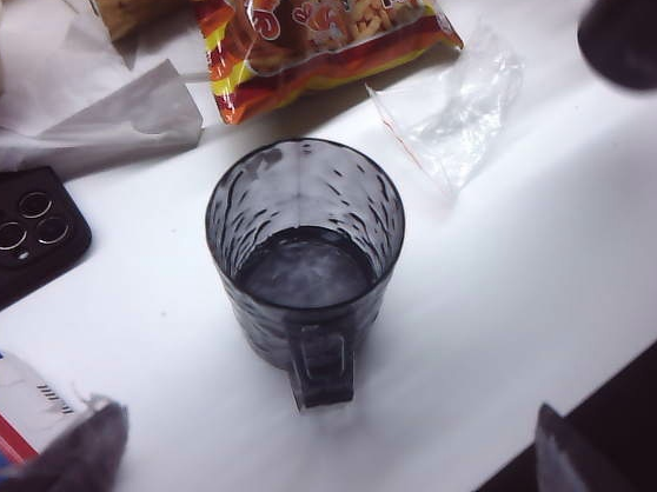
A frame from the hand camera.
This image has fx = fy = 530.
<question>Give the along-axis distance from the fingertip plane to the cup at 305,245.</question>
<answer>181 mm</answer>
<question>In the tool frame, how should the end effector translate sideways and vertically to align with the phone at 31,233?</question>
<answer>left: 172 mm, down: 67 mm</answer>
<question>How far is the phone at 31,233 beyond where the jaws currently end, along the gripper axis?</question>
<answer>173 mm</answer>
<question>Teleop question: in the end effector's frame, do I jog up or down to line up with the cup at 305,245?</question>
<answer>down</answer>
